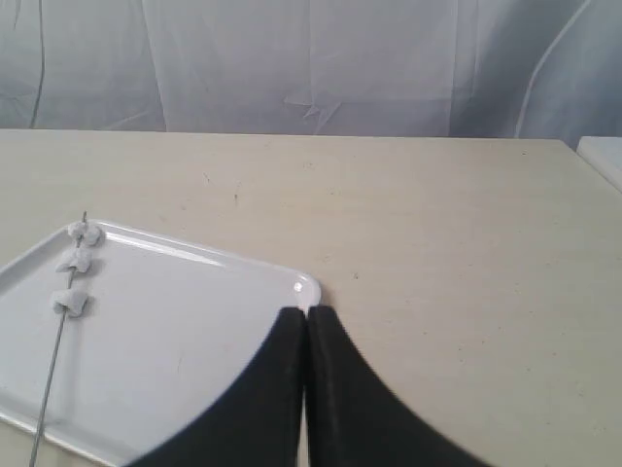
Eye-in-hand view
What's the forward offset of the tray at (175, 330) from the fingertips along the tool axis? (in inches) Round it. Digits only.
8
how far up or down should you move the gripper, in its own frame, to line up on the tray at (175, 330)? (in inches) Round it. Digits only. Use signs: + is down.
5
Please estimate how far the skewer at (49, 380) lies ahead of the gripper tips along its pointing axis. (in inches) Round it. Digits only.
6
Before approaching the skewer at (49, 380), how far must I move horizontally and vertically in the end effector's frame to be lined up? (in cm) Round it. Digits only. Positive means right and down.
[-17, 14]
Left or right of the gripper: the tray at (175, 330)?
left
